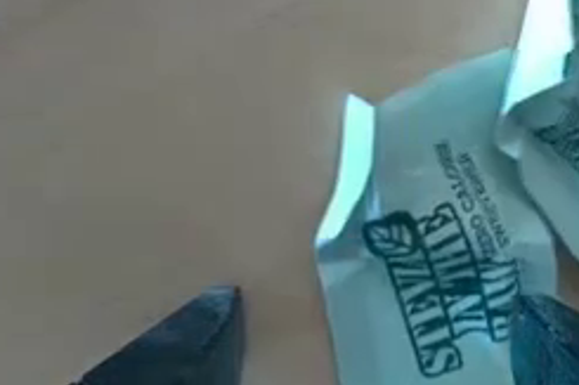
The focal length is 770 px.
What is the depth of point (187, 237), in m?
0.100
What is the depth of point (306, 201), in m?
0.102
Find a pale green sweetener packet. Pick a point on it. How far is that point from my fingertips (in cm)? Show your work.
Where the fingertips would meet: at (386, 332), depth ~ 11.0 cm
Pale green sweetener packet: at (433, 237), depth ~ 10.3 cm
Forward = object depth - fingertip depth = 10.3 - 11.0 = -0.7 cm
Right of the fingertips ~ 0.6 cm
Down from the fingertips ~ -1.4 cm
Total distance = sqrt(forward**2 + right**2 + down**2) = sqrt((-0.7)**2 + 0.6**2 + (-1.4)**2) = 1.7 cm
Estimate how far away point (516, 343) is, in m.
0.104
